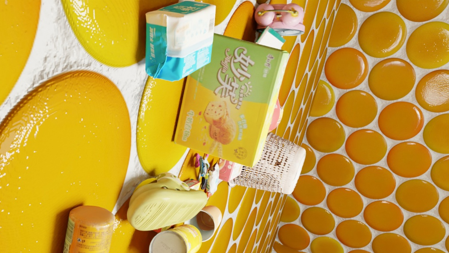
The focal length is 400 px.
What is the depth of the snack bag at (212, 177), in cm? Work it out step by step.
Edge pixels: (216, 162), (210, 196)
Actual span ≈ 8.9 cm
Span in pixels = √((216 - 210)² + (196 - 162)²) = 35 px
Distance = focal length · actual span / span in pixels = 400 · 8.9 / 35 = 101.7 cm
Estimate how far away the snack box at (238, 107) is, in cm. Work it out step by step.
Edge pixels: (244, 40), (214, 156)
Actual span ≈ 21.4 cm
Span in pixels = √((244 - 214)² + (156 - 40)²) = 120 px
Distance = focal length · actual span / span in pixels = 400 · 21.4 / 120 = 71.3 cm
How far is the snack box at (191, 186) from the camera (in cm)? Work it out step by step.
Edge pixels: (192, 178), (158, 232)
Actual span ≈ 13.2 cm
Span in pixels = √((192 - 158)² + (232 - 178)²) = 64 px
Distance = focal length · actual span / span in pixels = 400 · 13.2 / 64 = 82.5 cm
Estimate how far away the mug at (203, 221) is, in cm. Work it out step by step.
Edge pixels: (185, 223), (221, 213)
Actual span ≈ 9.6 cm
Span in pixels = √((221 - 185)² + (223 - 213)²) = 37 px
Distance = focal length · actual span / span in pixels = 400 · 9.6 / 37 = 103.8 cm
